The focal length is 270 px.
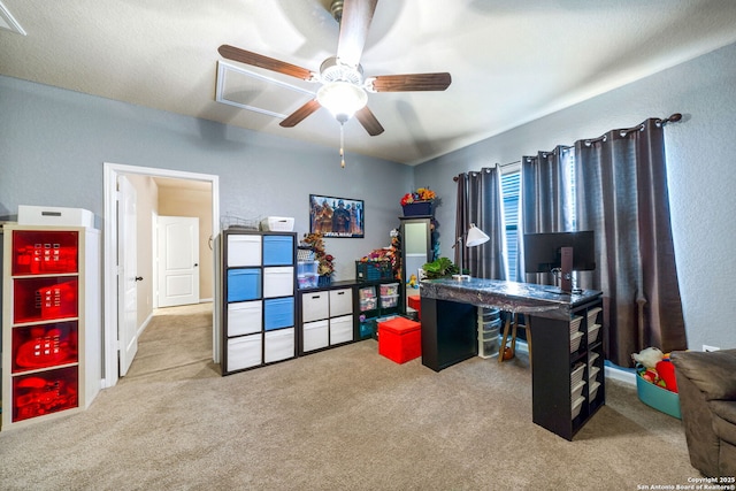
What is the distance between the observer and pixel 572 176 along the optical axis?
2707 millimetres

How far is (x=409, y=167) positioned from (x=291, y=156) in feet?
6.79

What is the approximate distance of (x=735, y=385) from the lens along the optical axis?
1.34 meters

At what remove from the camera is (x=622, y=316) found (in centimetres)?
229

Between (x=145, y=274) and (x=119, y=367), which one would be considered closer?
(x=119, y=367)

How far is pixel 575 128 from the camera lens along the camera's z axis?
106 inches

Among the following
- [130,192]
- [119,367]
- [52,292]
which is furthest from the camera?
[130,192]

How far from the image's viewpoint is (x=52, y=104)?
2.32 metres

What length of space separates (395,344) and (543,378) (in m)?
1.40

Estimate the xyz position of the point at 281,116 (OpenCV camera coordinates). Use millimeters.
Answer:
(-938, -1391, 2934)

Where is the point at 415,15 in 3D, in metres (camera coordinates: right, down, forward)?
(0.29, -1.40, 1.65)

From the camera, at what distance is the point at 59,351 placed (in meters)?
2.11

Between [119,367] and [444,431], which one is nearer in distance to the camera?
[444,431]

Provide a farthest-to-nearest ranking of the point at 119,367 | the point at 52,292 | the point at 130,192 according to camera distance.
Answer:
the point at 130,192, the point at 119,367, the point at 52,292

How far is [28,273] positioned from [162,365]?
4.72 ft

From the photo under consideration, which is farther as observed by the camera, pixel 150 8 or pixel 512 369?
pixel 512 369

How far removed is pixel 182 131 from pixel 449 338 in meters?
3.50

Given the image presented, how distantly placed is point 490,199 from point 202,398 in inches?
142

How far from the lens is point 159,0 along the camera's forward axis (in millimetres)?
1543

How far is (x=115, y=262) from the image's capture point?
262 cm

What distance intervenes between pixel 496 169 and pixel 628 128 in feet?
3.88

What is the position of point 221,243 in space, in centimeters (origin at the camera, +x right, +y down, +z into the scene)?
(-151, -2, 279)

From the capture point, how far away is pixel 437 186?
166 inches
